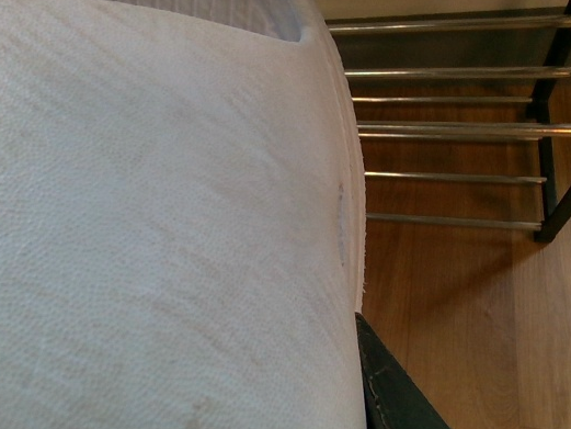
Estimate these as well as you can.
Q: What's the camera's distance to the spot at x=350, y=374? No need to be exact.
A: Depth: 0.07 metres.
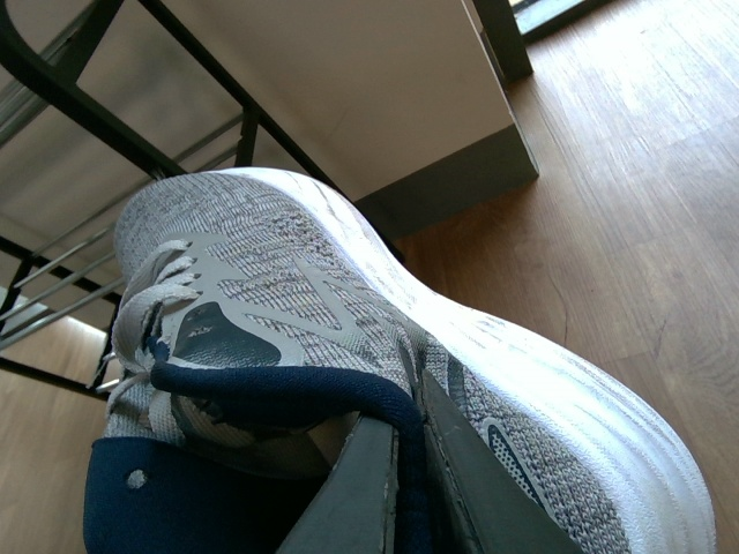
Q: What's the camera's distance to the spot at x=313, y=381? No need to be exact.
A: Depth: 0.08 metres.
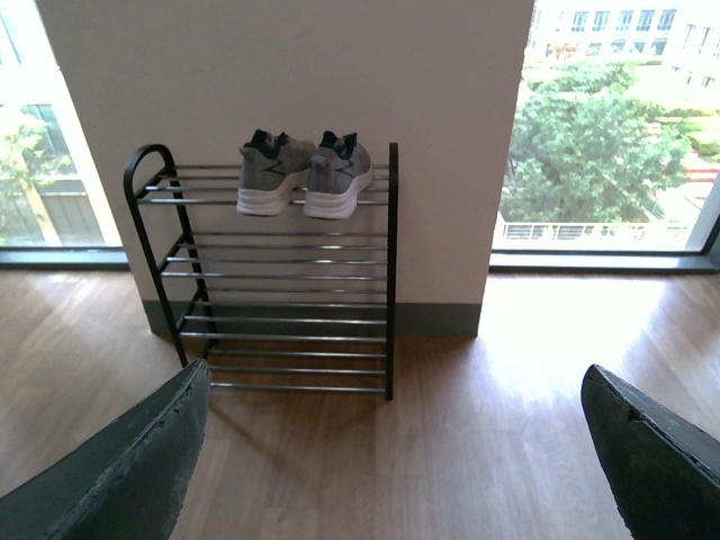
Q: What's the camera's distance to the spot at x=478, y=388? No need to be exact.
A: Depth: 1.05 metres.
